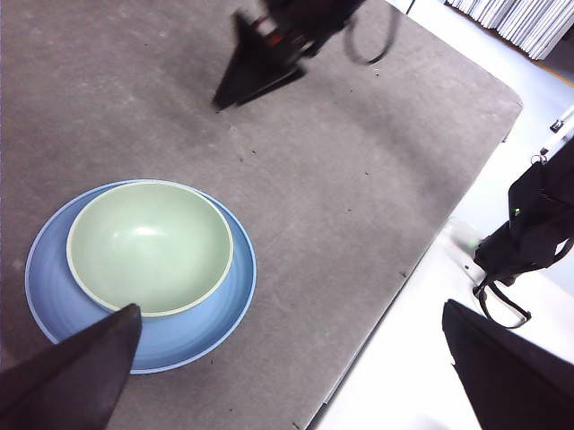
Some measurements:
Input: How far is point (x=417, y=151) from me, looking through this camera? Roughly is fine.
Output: 0.65m
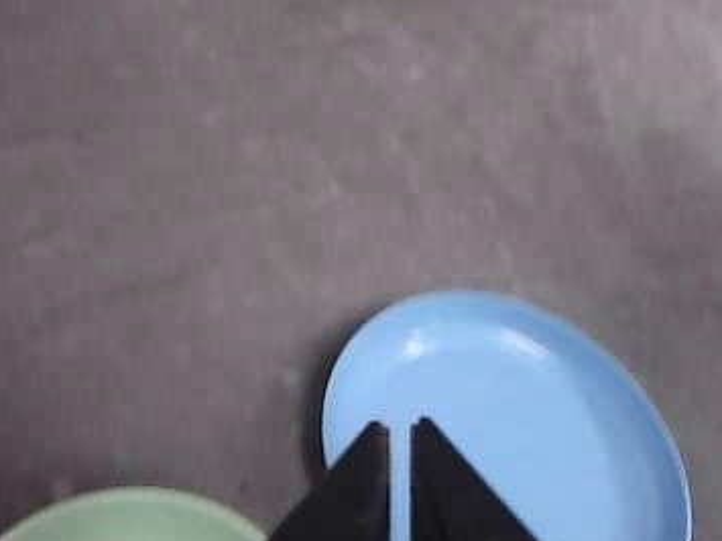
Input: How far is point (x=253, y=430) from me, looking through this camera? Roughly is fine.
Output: 0.47m
